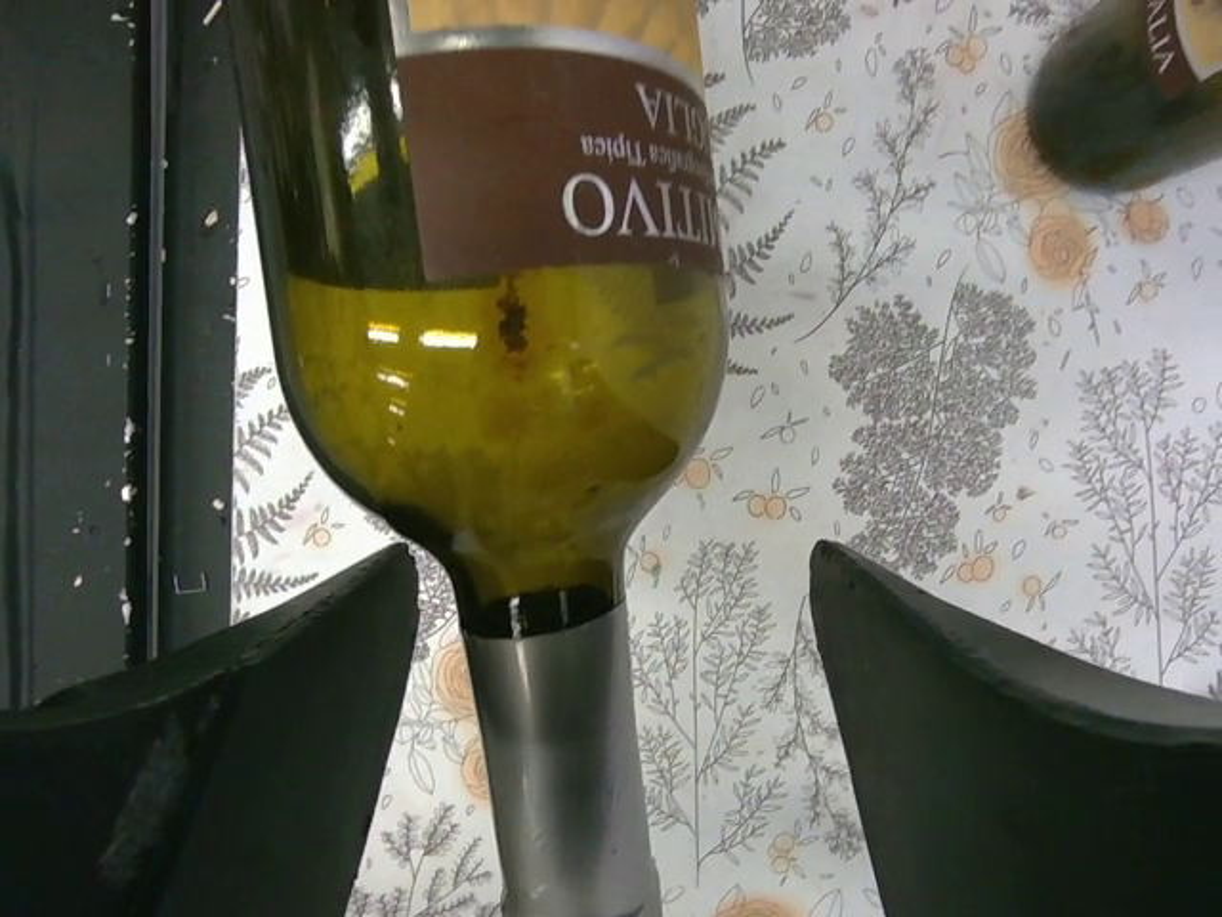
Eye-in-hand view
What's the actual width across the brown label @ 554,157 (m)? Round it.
0.03 m.
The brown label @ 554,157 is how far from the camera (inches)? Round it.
4 in.
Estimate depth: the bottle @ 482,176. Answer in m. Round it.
0.09 m.
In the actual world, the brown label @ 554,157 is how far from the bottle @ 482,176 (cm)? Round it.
1 cm.
